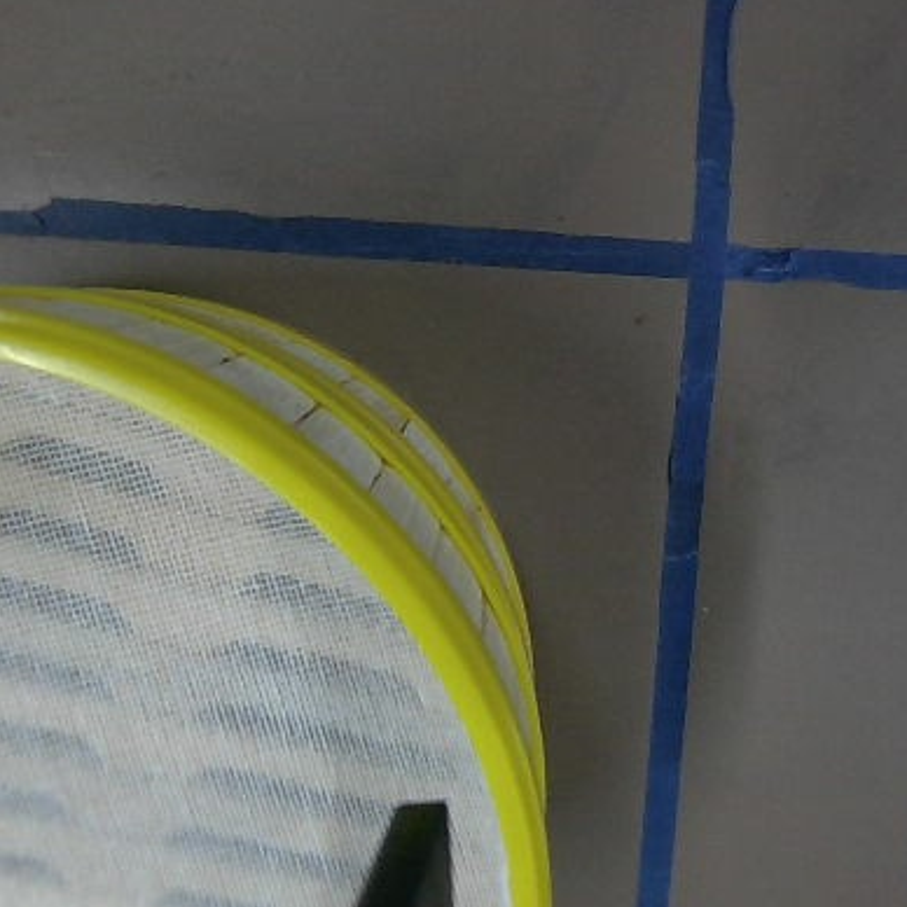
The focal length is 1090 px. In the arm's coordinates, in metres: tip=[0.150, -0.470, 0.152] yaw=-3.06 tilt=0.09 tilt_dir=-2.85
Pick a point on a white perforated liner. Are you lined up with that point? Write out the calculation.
White perforated liner: at (143, 721)
Going straight down, the gripper lands at: (593, 610)
Offset right in the image ≈ -0.098 m
Offset up in the image ≈ 0.000 m
Image right, in the arm's axes = (cos(yaw), sin(yaw)) = (cos(-3.06), sin(-3.06)) = (-0.997, -0.082)
Image up, in the arm's axes = (-sin(yaw), cos(yaw)) = (0.082, -0.997)
Move = offset right × image right + offset up × image up = -0.098 × (-0.997, -0.082) + 0.000 × (0.082, -0.997) = (0.098, 0.008) m
New position = tip + move = (0.150, -0.470) + (0.098, 0.008) = (0.248, -0.462) m
Distance to move = √(0.098² + 0.008²) = 0.098 m
Lined up (within 0.02 m)? 0.098 ≥ 0.02, so no
